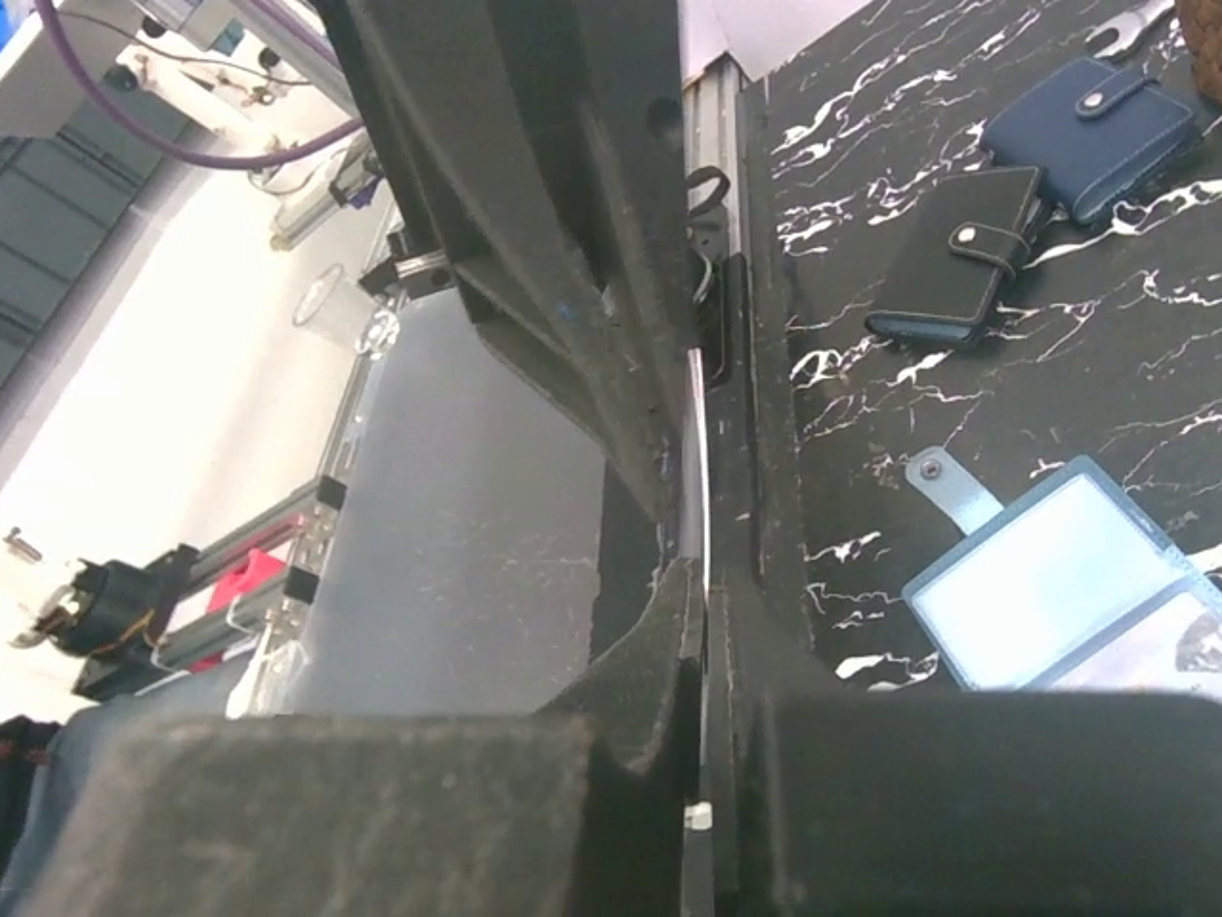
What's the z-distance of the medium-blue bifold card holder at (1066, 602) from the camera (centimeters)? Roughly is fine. It's roughly 34cm from the lens.
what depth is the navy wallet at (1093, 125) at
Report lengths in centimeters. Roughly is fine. Depth: 44cm.
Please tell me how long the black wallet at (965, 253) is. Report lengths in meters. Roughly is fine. I make the black wallet at (965, 253) about 0.11m.
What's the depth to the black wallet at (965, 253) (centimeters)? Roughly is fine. I'd say 45cm.
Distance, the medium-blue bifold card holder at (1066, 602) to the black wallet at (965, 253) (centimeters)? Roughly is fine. ~21cm
